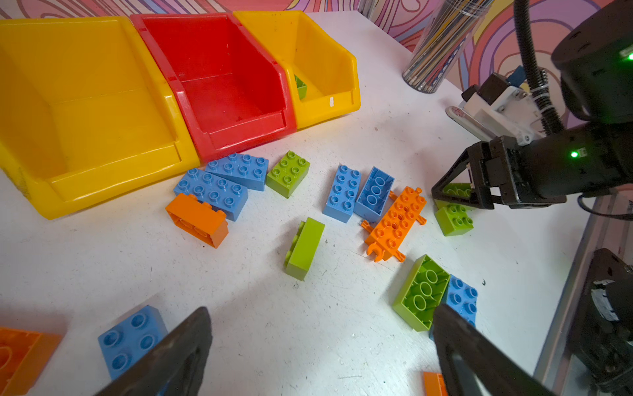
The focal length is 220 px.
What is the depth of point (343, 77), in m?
0.34
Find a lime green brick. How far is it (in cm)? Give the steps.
Pixel: (418, 299)
Edge pixels: (407, 323), (438, 265)
Apparent span = √((438 - 407)² + (323 - 265)²) = 66 px
Real span ≈ 6.8 cm
Distance from the camera = focal length · real span / apparent span = 220 · 6.8 / 66 = 22.7 cm
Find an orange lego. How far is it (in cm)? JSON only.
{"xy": [385, 238], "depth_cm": 24.4}
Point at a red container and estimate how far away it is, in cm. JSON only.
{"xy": [227, 81], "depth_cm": 34.8}
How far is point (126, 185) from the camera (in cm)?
20.3
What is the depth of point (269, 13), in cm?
34.0
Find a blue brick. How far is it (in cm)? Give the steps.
Pixel: (240, 168)
Edge pixels: (208, 163), (265, 175)
Apparent span = √((265 - 208)² + (175 - 163)²) = 58 px
Real span ≈ 6.3 cm
Distance from the camera = focal length · real span / apparent span = 220 · 6.3 / 58 = 23.9 cm
